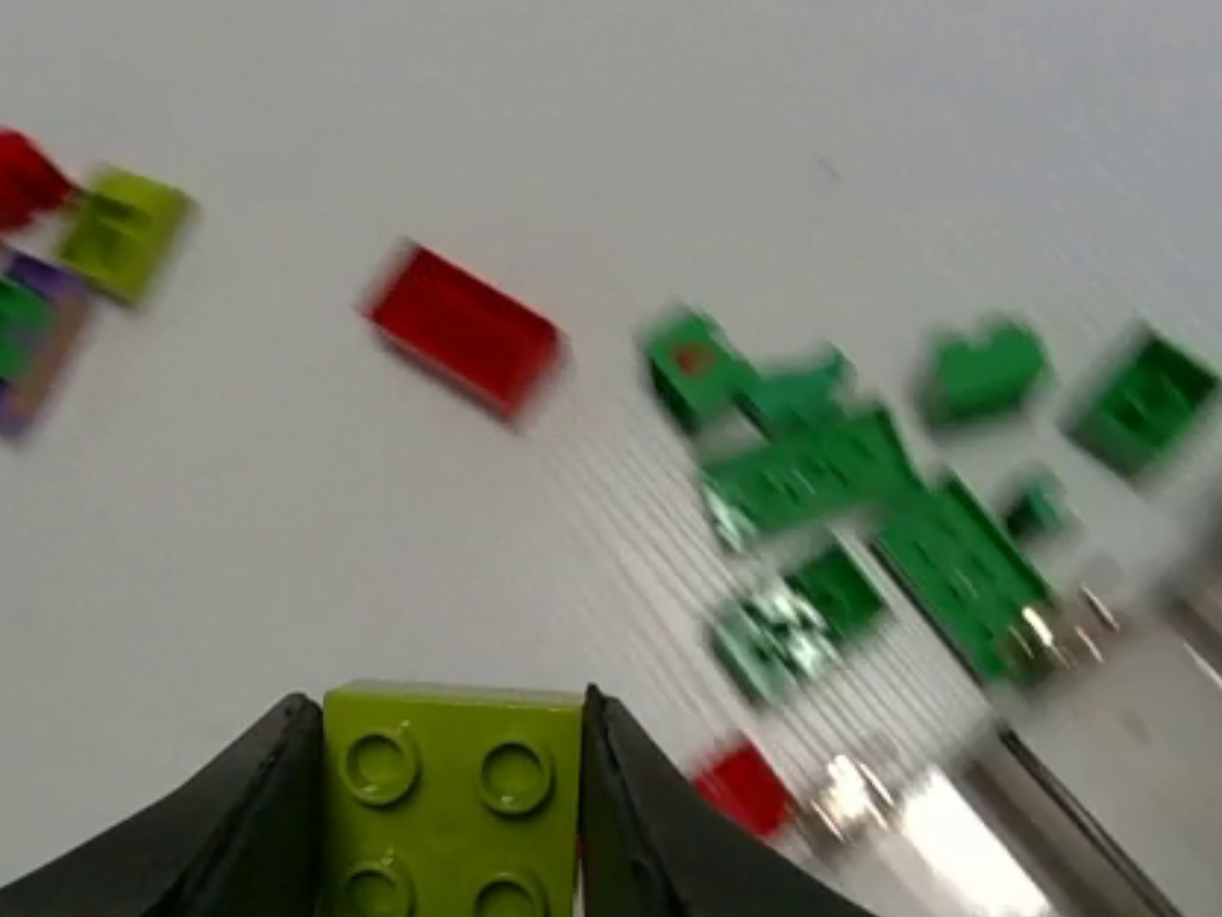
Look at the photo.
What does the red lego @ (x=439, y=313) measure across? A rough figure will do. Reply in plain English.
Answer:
I'd put it at 3cm.
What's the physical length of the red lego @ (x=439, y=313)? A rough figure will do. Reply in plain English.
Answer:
I make the red lego @ (x=439, y=313) about 6cm.
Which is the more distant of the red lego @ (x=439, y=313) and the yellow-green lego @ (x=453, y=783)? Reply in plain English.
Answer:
The red lego, I'd say.
